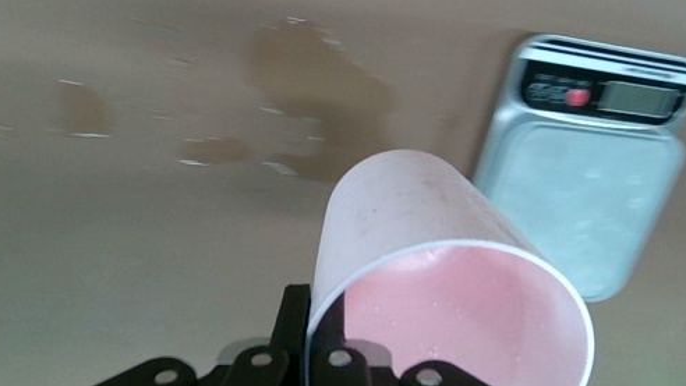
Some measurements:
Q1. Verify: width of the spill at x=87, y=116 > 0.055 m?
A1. No

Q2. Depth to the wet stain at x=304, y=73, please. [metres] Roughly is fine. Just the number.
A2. 0.33

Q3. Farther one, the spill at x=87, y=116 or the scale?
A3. scale

